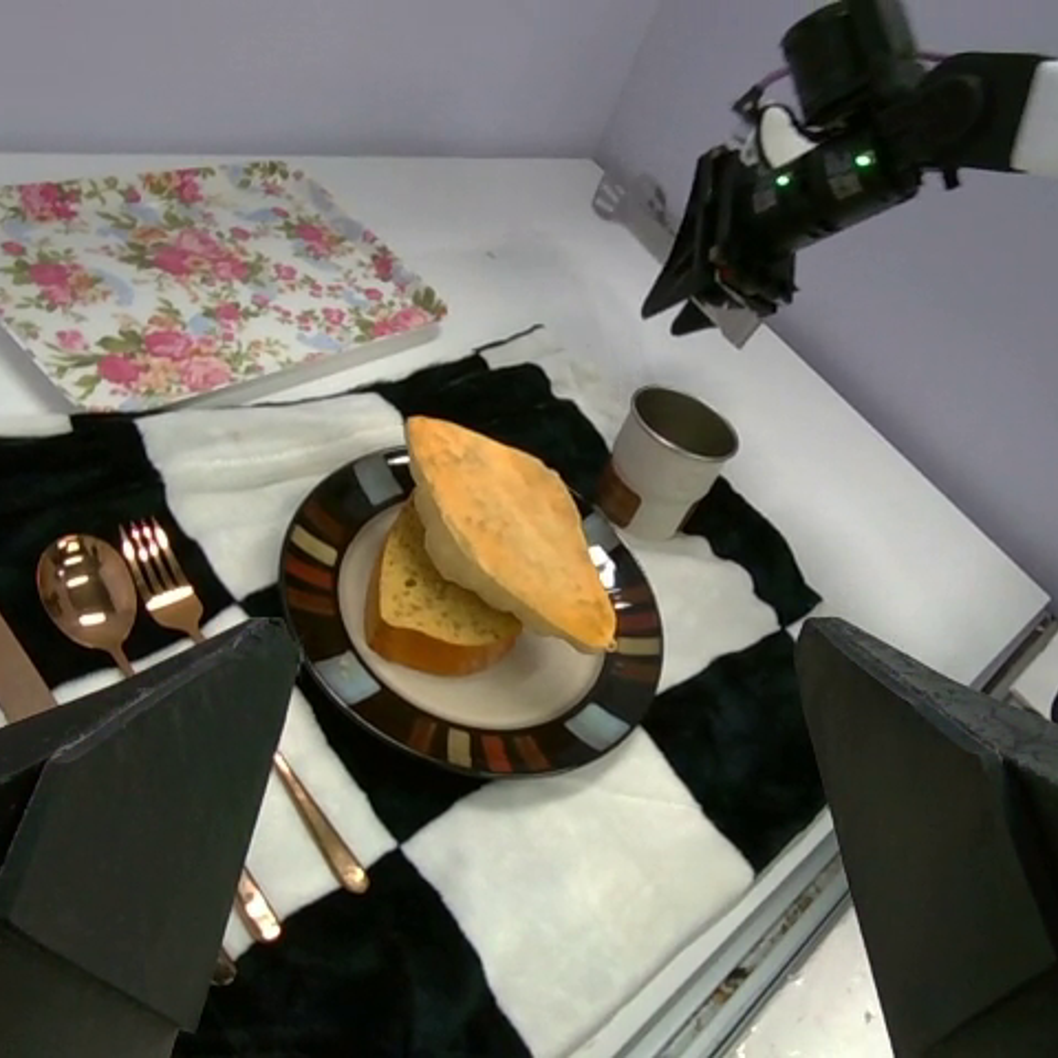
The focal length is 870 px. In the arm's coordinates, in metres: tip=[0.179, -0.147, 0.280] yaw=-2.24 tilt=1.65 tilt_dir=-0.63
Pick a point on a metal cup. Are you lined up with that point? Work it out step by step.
Metal cup: pixel (673, 446)
Where the gripper would land if lowered vertically: (287, 1029)
Gap right in the picture ≈ 0.150 m
Gap up in the picture ≈ 0.324 m
Picture right, in the arm's axes = (cos(yaw), sin(yaw)) = (cos(-2.24), sin(-2.24)) = (-0.620, -0.784)
Picture up, in the arm's axes = (-sin(yaw), cos(yaw)) = (0.784, -0.620)
Move = gap right × picture right + gap up × picture up = 0.150 × (-0.620, -0.784) + 0.324 × (0.784, -0.620) = (0.161, -0.318) m
Target = tip + move = (0.179, -0.147) + (0.161, -0.318) = (0.340, -0.465) m
Distance to move = √(0.161² + (-0.318)²) = 0.356 m
Lined up (within 0.02 m)? 0.356 ≥ 0.02, so no
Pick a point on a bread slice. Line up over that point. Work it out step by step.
Bread slice: pixel (497, 512)
Where the gripper would land if lowered vertically: (287, 1029)
Gap right in the picture ≈ 0.044 m
Gap up in the picture ≈ 0.230 m
Picture right, in the arm's axes = (cos(yaw), sin(yaw)) = (cos(-2.24), sin(-2.24)) = (-0.620, -0.784)
Picture up, in the arm's axes = (-sin(yaw), cos(yaw)) = (0.784, -0.620)
Move = gap right × picture right + gap up × picture up = 0.044 × (-0.620, -0.784) + 0.230 × (0.784, -0.620) = (0.153, -0.177) m
Target = tip + move = (0.179, -0.147) + (0.153, -0.177) = (0.332, -0.324) m
Distance to move = √(0.153² + (-0.177)²) = 0.234 m
Lined up before the move (within 0.02 m)? 0.234 ≥ 0.02, so no
